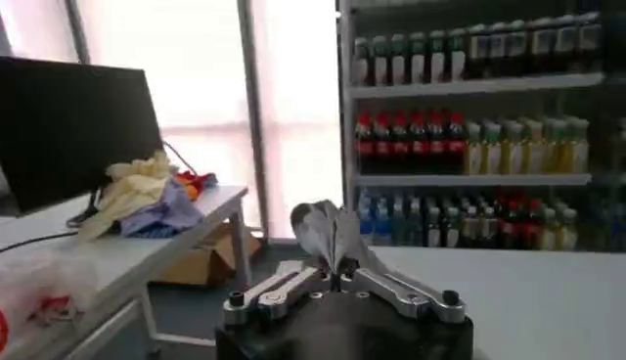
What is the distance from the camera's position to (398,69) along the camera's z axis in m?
1.277

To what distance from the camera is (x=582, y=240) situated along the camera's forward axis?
1264mm

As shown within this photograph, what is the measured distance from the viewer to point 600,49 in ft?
3.761

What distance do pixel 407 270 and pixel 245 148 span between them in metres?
1.773

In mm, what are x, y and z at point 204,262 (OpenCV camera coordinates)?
(-617, 443, 1822)

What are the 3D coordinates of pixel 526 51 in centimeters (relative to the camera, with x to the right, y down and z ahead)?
(79.4, -49.6, 119.4)

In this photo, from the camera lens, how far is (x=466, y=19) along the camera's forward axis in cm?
140.9

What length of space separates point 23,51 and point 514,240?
2973 millimetres

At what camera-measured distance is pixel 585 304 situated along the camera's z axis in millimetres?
434

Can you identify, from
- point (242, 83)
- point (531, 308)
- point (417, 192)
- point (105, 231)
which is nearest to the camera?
point (531, 308)

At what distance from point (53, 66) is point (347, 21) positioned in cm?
88.1

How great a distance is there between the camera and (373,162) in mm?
1394

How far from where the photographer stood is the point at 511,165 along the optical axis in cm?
125.5

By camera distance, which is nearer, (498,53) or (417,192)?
(498,53)

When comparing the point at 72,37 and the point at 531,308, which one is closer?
the point at 531,308

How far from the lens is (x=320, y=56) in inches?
74.66

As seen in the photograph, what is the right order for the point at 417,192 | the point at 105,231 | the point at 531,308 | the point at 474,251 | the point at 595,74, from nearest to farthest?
the point at 531,308 < the point at 474,251 < the point at 105,231 < the point at 595,74 < the point at 417,192

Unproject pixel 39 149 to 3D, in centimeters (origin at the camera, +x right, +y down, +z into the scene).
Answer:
(-62.2, -7.9, 72.6)

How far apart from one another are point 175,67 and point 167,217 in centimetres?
168.0

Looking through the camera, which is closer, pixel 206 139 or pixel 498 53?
pixel 498 53

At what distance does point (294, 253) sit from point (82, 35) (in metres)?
2.056

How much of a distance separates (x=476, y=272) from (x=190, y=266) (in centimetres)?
167.6

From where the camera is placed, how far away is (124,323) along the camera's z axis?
125.7 cm
